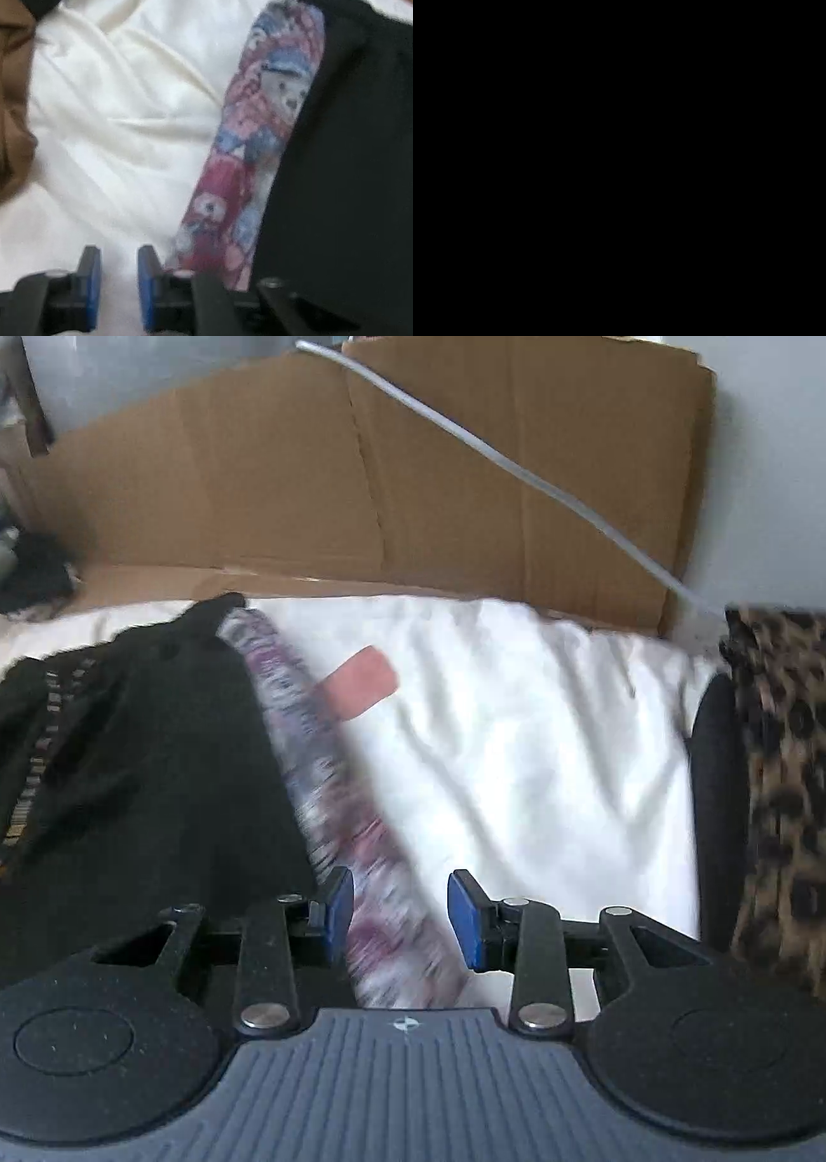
- shallower of the black garment at pixel (393,169) and pixel (211,295): Pixel (211,295).
- pixel (320,40) camera depth: 25.2cm.
- the black garment at pixel (393,169) / pixel (320,40) distance: 9.6cm.
